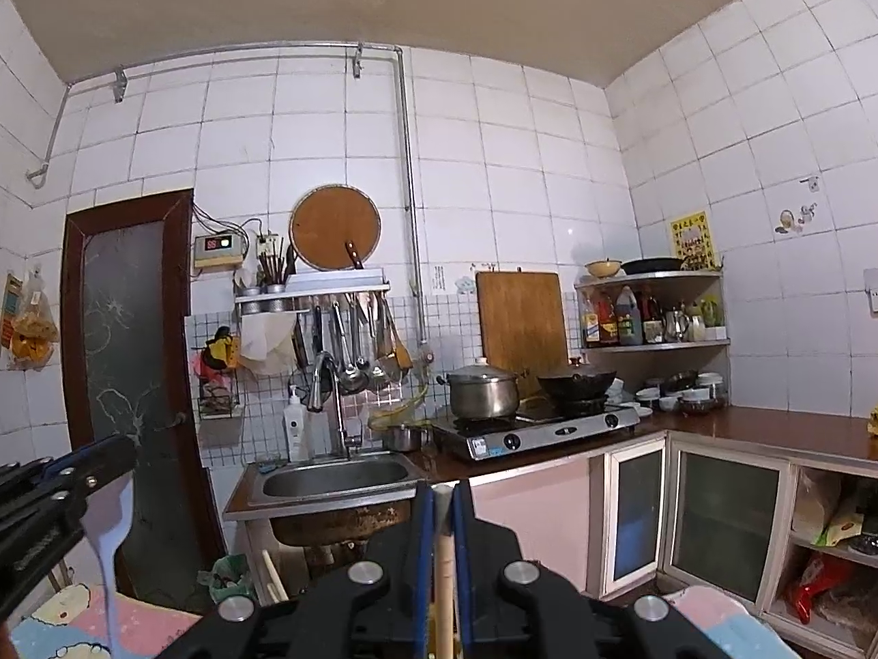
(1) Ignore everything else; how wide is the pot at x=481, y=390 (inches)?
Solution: 9.8 in
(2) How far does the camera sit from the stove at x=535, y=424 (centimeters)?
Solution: Somewhere near 138.9 cm.
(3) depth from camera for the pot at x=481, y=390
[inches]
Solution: Roughly 54.6 in.
